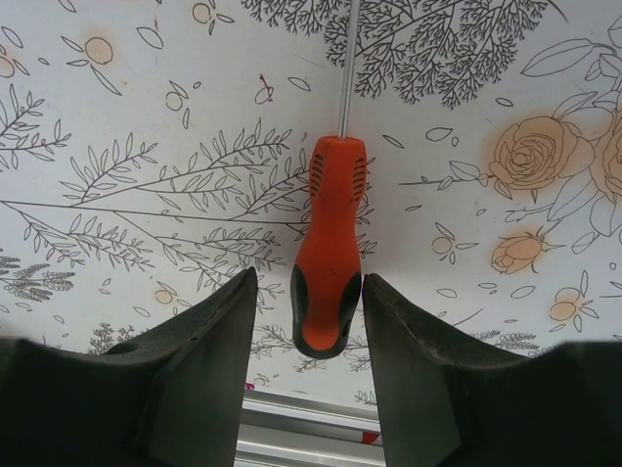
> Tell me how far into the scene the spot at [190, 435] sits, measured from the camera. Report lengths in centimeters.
7.4 cm
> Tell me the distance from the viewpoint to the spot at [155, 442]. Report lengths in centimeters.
6.4 cm
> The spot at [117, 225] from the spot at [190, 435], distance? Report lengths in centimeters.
10.2 cm
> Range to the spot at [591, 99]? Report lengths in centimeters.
12.1 cm
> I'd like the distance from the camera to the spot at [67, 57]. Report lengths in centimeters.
12.3 cm
